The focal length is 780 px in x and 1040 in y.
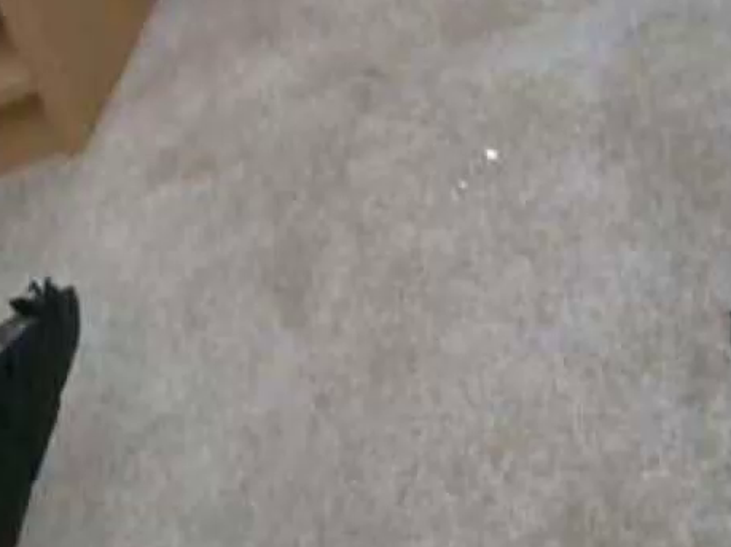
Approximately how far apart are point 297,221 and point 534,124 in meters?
0.168

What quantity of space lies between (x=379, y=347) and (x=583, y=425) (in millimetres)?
123

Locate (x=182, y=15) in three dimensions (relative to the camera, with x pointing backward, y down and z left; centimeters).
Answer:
(-86.6, -21.5, 20.4)

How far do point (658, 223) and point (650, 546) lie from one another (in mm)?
160

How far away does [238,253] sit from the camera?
54.6 centimetres

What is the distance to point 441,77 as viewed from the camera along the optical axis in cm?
60.2

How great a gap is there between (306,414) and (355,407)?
0.030m

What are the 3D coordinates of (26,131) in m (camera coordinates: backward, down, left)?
(-0.740, -0.102, 0.326)

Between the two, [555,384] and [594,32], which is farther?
[594,32]

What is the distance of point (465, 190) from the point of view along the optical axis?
50.7 cm

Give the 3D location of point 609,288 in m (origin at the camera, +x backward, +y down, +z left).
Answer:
(-0.413, 0.007, -0.128)

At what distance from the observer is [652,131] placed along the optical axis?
18.92 inches

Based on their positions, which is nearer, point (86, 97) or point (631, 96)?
point (631, 96)

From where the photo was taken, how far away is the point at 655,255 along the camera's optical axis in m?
0.417

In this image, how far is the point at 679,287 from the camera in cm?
39.8

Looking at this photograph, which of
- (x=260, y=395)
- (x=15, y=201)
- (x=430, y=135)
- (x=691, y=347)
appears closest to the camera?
(x=691, y=347)

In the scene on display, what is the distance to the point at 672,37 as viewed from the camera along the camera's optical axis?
53.5 centimetres

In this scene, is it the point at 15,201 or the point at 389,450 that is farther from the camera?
the point at 15,201

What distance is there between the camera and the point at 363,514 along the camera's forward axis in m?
0.374

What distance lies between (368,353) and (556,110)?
0.625 feet

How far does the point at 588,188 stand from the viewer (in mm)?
467

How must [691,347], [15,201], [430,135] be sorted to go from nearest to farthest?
[691,347] → [430,135] → [15,201]

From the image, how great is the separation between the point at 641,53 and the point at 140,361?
36.9 cm
